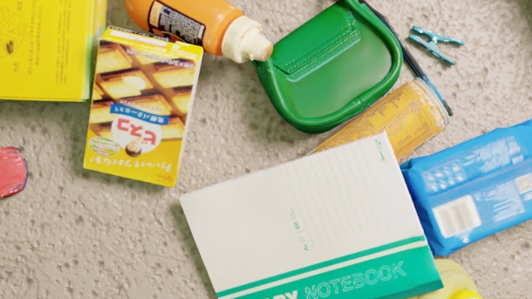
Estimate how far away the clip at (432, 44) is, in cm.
79.1
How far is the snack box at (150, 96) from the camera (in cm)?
72.3
